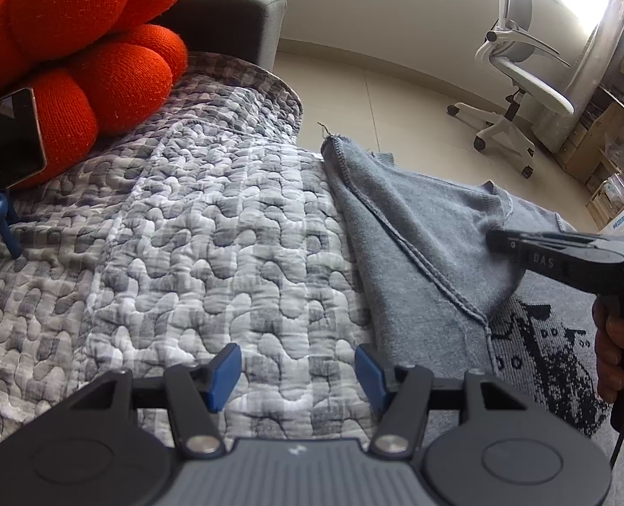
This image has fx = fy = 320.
how much behind the spot at (x=280, y=335) is the spot at (x=504, y=145)
=> 51.9 inches.
Estimate the depth separation of the spot at (x=367, y=4) relative to the spot at (x=169, y=45).
=> 44.8 inches.
So how far away from us is the spot at (x=309, y=299) in this picture?
=> 8.1 inches.
camera to the spot at (x=47, y=404) distance pls
=> 5.3 inches.
Work out how far the spot at (x=270, y=227) is from the camera's viewpoint.
=> 9.0 inches.
Can you measure the spot at (x=280, y=335) to the spot at (x=169, y=45)?
=> 14.8 inches.
